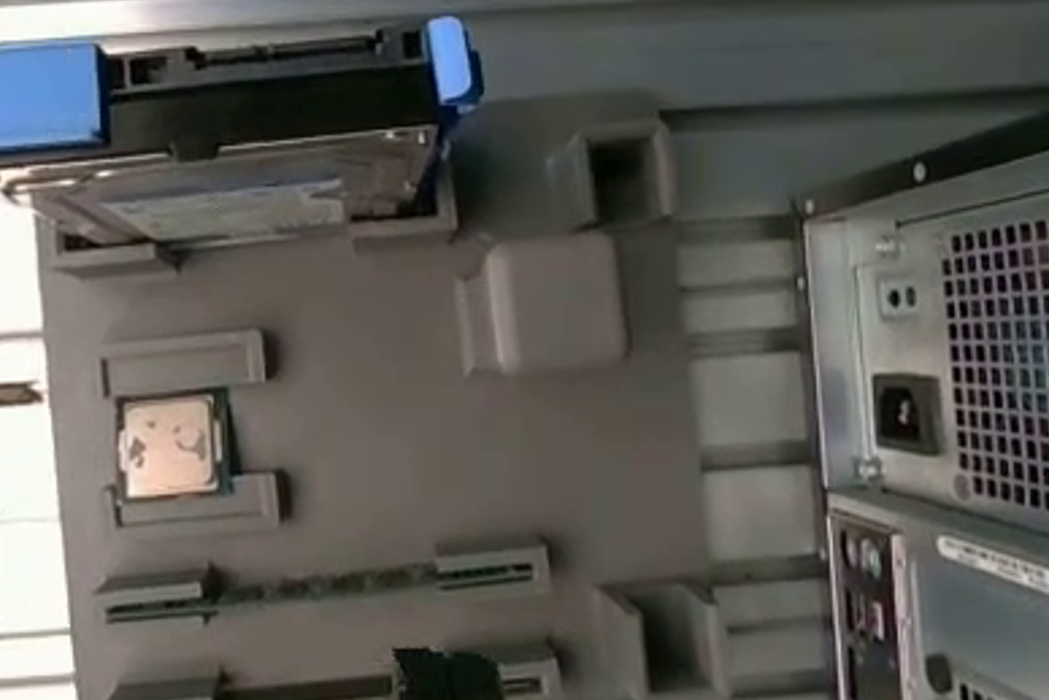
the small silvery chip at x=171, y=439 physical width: 3.3 centimetres
